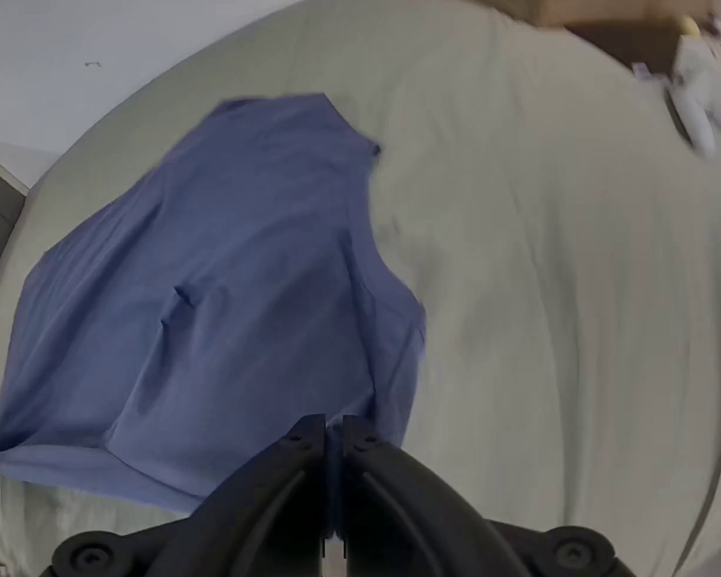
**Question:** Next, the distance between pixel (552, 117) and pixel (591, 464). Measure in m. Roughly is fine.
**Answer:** 0.30 m.

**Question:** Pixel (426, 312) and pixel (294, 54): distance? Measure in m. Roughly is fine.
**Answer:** 0.51 m.

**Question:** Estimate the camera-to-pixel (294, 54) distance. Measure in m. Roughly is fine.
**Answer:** 0.47 m.

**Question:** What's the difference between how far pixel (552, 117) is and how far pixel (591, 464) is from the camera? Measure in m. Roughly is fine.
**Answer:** 0.12 m.

